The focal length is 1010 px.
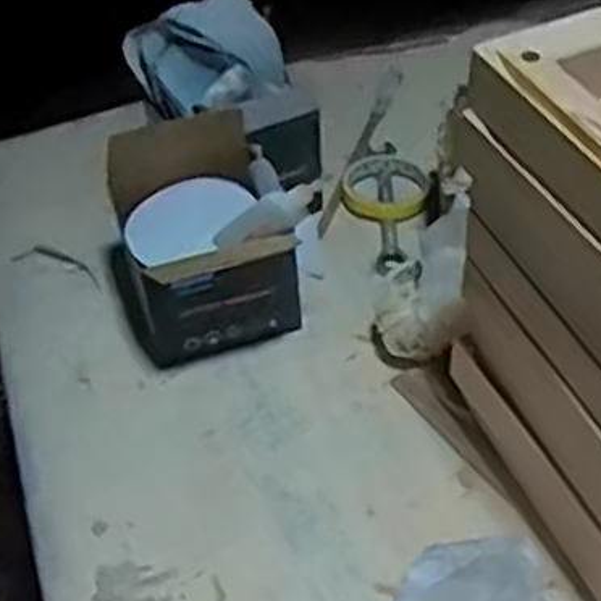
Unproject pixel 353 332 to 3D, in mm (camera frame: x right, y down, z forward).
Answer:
(49, 30, 940)

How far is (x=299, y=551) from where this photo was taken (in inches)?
29.92

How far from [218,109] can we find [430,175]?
0.256 m

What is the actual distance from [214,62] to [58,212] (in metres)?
0.226

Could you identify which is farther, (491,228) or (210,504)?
(210,504)

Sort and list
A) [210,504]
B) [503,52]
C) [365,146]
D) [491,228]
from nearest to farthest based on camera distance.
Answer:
[503,52] → [491,228] → [210,504] → [365,146]

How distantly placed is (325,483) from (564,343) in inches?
8.89

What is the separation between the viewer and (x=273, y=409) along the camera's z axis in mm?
880

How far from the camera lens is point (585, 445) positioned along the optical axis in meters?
0.738

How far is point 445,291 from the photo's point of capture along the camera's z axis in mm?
881

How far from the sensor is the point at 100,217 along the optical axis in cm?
104.9

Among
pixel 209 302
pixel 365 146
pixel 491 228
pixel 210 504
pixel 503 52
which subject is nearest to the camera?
pixel 503 52

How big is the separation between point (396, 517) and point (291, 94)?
407 mm

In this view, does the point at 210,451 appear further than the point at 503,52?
Yes

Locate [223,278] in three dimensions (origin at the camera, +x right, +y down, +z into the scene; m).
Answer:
(-0.063, -0.017, 0.858)

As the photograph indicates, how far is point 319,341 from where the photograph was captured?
93.6cm

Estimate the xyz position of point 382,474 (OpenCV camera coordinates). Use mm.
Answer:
(66, 142, 813)

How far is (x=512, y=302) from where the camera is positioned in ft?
2.442

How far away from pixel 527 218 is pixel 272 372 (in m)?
0.303

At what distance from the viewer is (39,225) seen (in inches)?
41.71

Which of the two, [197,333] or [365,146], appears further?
[365,146]

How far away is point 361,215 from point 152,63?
0.254 meters

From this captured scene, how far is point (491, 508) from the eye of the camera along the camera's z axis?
794mm
